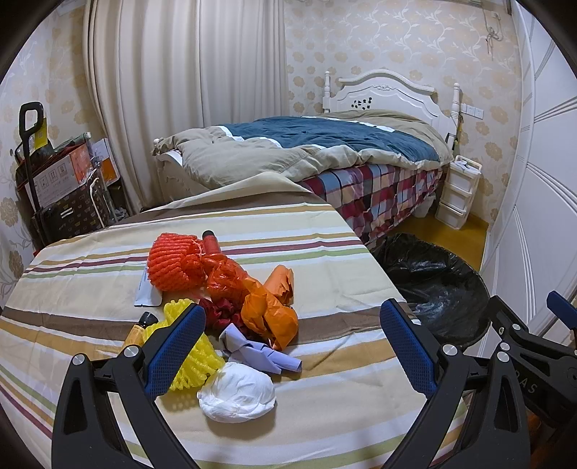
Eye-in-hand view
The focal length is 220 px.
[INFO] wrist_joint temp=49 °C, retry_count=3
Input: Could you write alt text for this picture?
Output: Black robot grippers reach over a striped tablecloth holding a pile of colourful items, with a bed behind.
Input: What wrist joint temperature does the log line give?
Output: 49 °C
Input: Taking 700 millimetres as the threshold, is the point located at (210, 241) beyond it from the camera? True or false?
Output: False.
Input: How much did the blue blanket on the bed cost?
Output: The photo can't tell me that.
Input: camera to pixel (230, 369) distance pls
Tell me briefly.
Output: The camera sees pixel (230, 369) at a depth of 140 millimetres.
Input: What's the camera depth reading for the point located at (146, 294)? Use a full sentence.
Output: The camera depth at the point located at (146, 294) is 227 millimetres.
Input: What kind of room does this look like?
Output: A bedroom
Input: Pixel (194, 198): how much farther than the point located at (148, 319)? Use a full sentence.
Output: The additional distance from the camera to pixel (194, 198), beyond the point located at (148, 319), is 225 millimetres.
